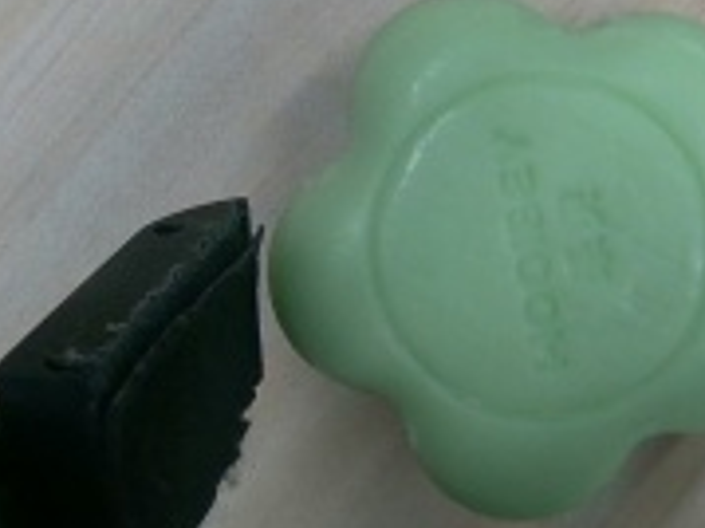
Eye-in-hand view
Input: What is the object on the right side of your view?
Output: It looks like a light green, flower-shaped bar of soap.
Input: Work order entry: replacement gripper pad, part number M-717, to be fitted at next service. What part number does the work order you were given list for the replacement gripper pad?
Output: The part number listed is M-717.
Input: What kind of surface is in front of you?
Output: A pale wood-grain surface.
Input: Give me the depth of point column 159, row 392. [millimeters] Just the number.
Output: 77
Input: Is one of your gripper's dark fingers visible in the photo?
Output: Yes, it is.
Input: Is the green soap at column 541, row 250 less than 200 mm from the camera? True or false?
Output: True
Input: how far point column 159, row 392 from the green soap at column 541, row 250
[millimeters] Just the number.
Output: 43
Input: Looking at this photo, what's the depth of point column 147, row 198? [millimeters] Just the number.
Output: 141
